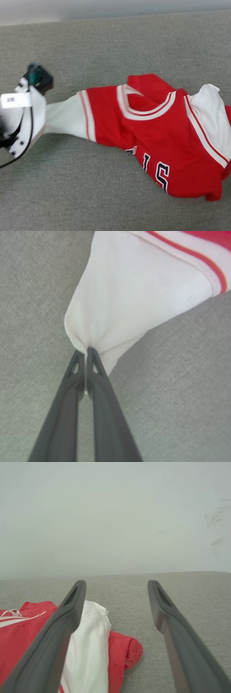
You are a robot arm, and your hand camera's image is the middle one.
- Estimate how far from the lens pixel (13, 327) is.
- Looking through the camera, pixel (13, 327) is about 141 millimetres away.
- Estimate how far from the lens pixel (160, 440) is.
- Looking through the camera, pixel (160, 440) is about 174 millimetres away.
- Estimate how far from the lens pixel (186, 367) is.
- Looking through the camera, pixel (186, 367) is about 157 millimetres away.
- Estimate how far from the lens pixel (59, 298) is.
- Looking through the camera, pixel (59, 298) is about 137 millimetres away.
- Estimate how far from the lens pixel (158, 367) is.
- Looking through the camera, pixel (158, 367) is about 155 millimetres away.
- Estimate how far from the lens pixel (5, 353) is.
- Looking through the camera, pixel (5, 353) is about 145 millimetres away.
